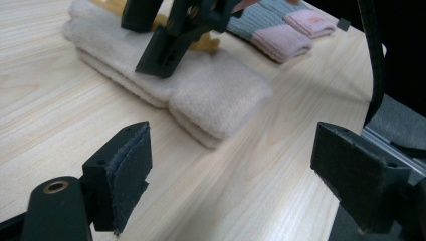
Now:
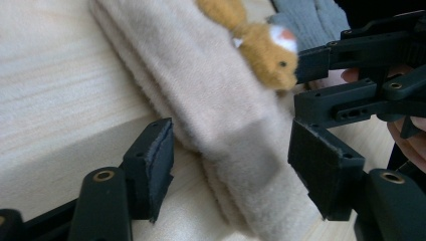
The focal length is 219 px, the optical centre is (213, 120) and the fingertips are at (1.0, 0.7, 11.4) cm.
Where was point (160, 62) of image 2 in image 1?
[118, 62]
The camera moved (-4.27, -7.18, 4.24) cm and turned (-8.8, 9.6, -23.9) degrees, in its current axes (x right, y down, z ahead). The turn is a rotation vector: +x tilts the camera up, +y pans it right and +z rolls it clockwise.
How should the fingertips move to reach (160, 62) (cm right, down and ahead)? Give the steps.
Same point in image 1: (118, 62)
Lens distortion: small
Without the rotation = (118, 62) rotated by (8.8, -9.6, 23.9) degrees = (108, -30)
Parallax in y = -30 - 62 = -92 px
Pixels from centre = -30 - 120 = -150 px
Depth = (focal length * move down - pixels from centre * move ahead) / parallax = (219 * (-7.18) - (-150) * 4.24) / (-92) = (-1572.42 - (-636)) / (-92) = -936.42 / (-92) = 10.2 cm
Right of the camera = (x - centre x) * depth / focal length = (160 - 213) * 10.2 / 219 = -2.5 cm
Down from the camera = (y - centre y) * depth / focal length = (62 - 120) * 10.2 / 219 = -2.7 cm
Offset = (right, down, depth) - fingertips = (-2.5, -2.7, 10.2) - (1.0, 0.7, 11.4) = (-3.5, -3.4, -1.2) cm
Would the fingertips close on that exact spot? no
